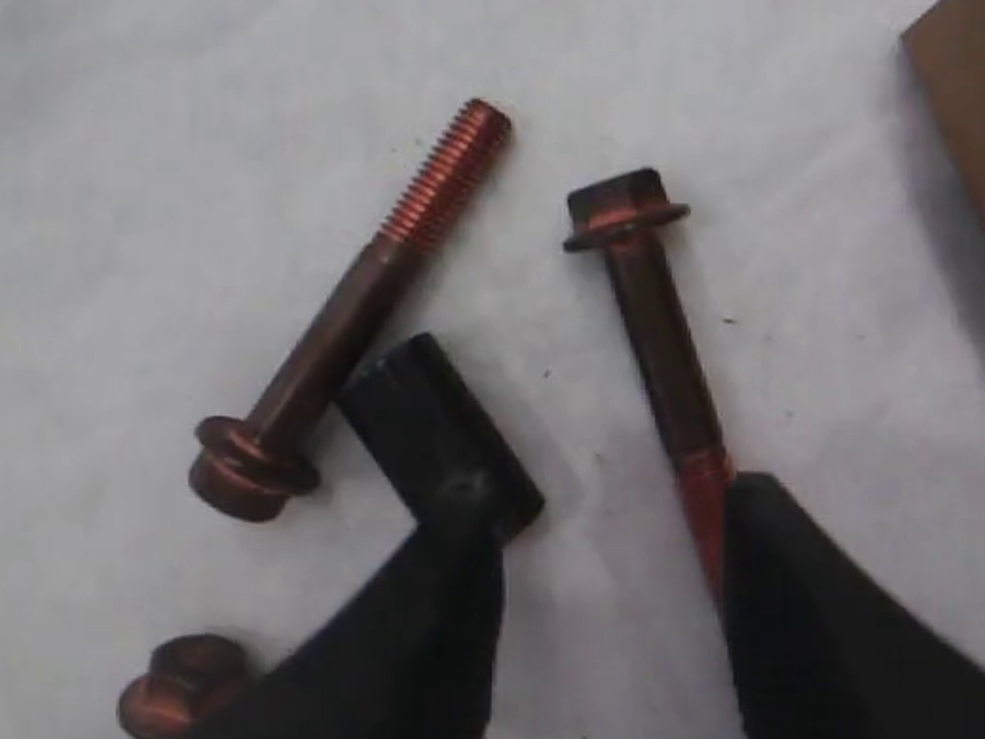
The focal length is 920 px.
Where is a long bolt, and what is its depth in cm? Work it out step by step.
Location: (355, 314)
Endpoints: (215, 507), (487, 178)
Span in the image = √((487 − 215)² + (507 − 178)²) = 427 px
Actual span ≈ 7.0 cm
Depth = focal length × actual span ÷ span in the image = 920 × 7.0 ÷ 427 = 15.1 cm
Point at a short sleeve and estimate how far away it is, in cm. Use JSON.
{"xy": [443, 443], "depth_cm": 14.9}
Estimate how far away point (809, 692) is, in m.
0.067
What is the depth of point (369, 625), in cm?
7.6
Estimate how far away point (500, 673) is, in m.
0.093
